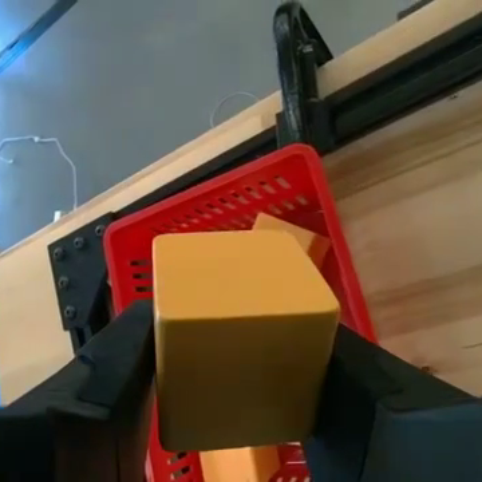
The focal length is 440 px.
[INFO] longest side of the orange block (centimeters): 4.4
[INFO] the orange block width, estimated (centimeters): 3.0
